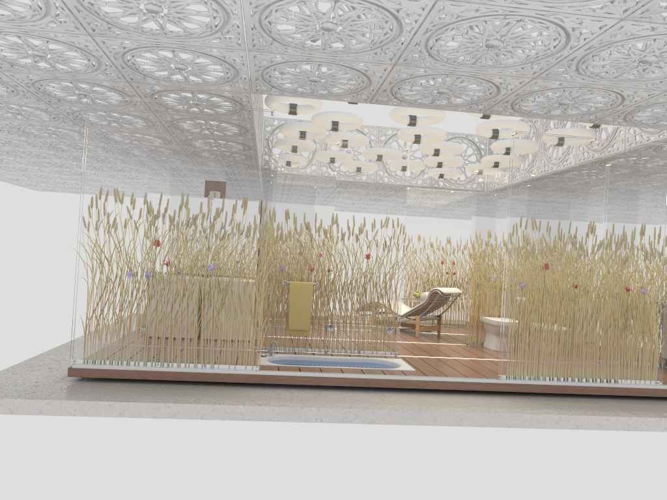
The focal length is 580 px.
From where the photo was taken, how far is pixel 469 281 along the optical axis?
28.3 ft

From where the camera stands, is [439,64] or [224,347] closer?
[439,64]

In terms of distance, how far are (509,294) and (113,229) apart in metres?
4.04

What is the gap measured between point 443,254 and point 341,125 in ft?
13.0

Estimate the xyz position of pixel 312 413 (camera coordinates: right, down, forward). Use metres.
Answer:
(-0.19, 1.44, 5.11)

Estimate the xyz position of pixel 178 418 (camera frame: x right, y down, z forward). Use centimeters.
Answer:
(-134, 145, 498)

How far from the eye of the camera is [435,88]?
537 centimetres

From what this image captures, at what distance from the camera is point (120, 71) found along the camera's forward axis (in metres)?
5.39

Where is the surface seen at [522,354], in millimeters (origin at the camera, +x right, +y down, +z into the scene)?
(1975, 1091, 6030)

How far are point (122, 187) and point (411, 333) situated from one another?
5566 mm

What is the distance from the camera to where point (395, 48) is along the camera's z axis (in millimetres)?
4414

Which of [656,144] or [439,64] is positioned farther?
[656,144]

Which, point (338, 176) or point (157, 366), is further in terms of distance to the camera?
point (338, 176)

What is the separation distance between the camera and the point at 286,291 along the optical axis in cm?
701

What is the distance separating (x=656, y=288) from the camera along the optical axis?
6203 millimetres

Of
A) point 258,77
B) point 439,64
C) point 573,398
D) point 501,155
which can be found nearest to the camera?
point 439,64

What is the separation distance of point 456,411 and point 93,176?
4.08m

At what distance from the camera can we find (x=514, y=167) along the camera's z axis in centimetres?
604

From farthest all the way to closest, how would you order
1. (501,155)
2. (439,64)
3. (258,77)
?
(501,155)
(258,77)
(439,64)

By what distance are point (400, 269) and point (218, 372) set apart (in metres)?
2.64

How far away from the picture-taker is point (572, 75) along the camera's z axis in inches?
188

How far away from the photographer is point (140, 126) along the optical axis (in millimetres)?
5621

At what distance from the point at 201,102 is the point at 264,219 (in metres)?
1.66
